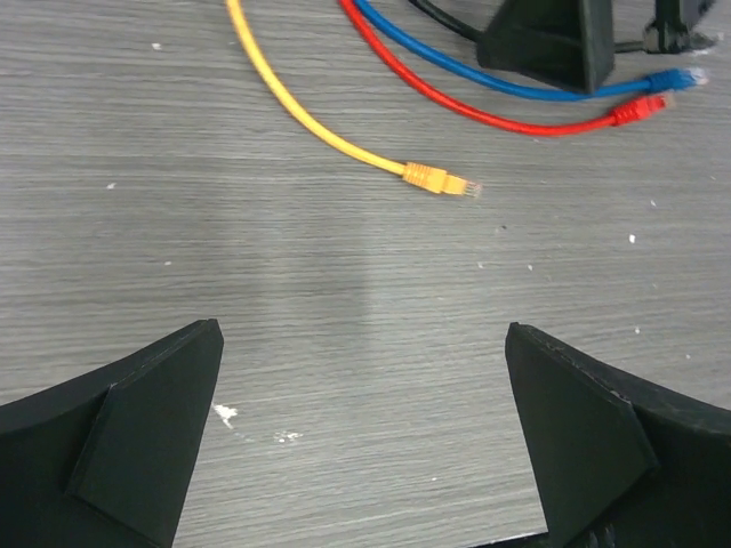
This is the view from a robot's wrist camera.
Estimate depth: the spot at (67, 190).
About 9.3 in.
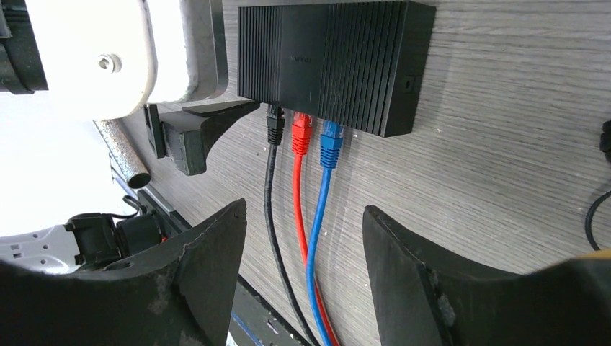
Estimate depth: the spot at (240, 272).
About 14.8 in.
